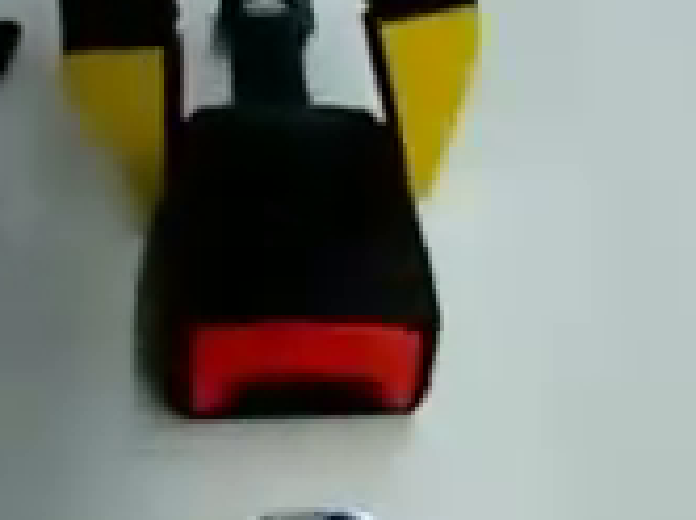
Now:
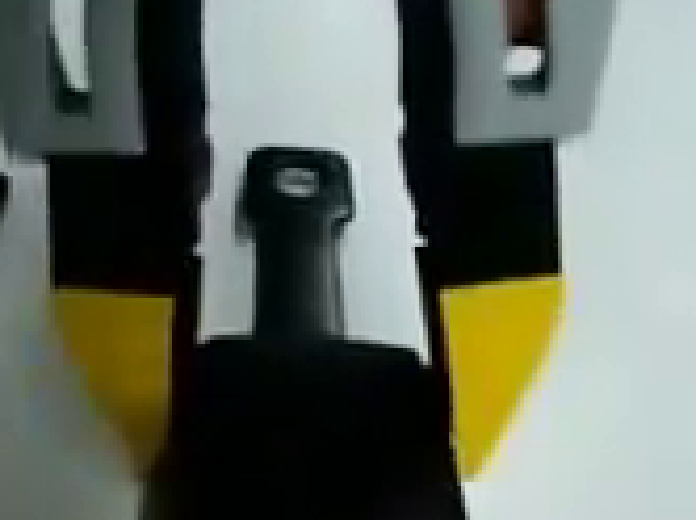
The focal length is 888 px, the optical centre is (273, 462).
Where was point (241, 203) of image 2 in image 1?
[216, 23]
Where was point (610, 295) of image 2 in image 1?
[557, 100]
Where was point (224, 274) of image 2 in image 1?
[203, 72]
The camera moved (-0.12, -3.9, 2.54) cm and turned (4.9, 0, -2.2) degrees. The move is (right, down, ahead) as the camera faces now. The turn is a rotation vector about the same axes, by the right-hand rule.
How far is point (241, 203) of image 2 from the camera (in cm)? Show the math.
Same point in image 1: (216, 23)
Lens distortion: too large to triangulate
Depth ≈ 22.6 cm
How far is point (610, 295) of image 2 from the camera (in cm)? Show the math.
Same point in image 1: (557, 100)
Lens distortion: too large to triangulate
Depth ≈ 21.8 cm
